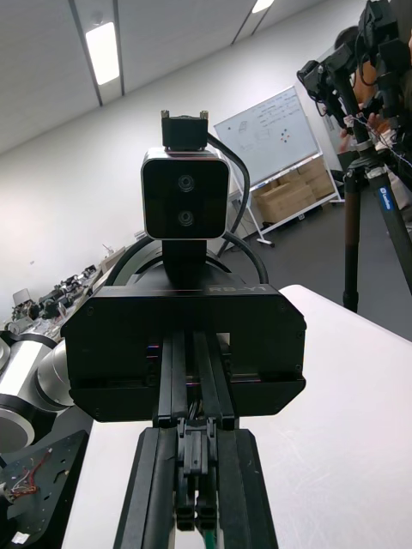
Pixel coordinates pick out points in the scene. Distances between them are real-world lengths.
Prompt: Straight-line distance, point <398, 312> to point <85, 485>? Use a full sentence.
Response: The real-world distance between point <398, 312> and point <85, 485> is approximately 1.98 meters.

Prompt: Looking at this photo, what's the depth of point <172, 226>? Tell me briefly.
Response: The camera is separated from point <172, 226> by 0.17 meters.

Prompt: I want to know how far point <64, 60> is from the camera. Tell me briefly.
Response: The distance from the camera to point <64, 60> is 3.46 meters.

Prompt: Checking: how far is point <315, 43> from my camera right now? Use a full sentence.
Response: From the viewpoint of this photo, point <315, 43> is 4.84 meters away.

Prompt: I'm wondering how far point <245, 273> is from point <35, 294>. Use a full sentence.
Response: Measured in 3D, the distance from point <35, 294> to point <245, 273> is 3.00 meters.

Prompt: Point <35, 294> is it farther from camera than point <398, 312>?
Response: yes

